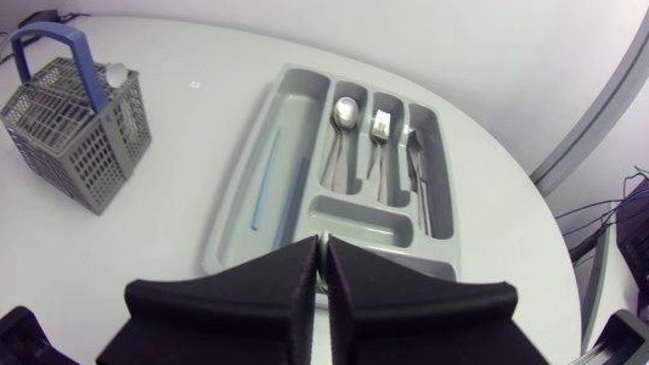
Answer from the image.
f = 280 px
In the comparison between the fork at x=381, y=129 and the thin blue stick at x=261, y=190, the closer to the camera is the thin blue stick.
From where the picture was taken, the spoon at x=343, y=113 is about 439 mm away.
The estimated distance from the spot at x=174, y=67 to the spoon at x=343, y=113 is 352 mm.
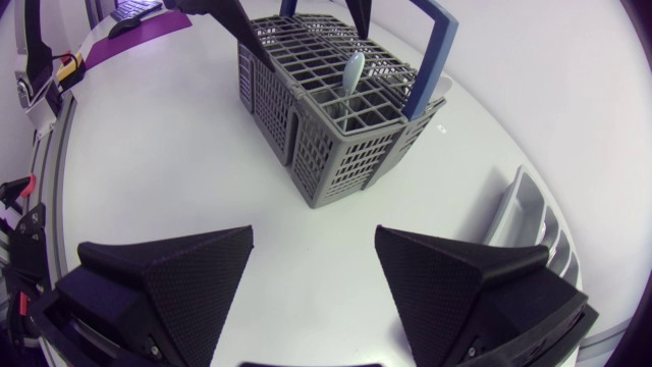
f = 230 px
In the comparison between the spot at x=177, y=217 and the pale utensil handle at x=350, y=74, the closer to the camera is the pale utensil handle at x=350, y=74.
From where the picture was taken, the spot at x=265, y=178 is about 256 mm away.
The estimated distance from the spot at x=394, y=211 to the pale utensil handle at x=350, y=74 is 165 mm.
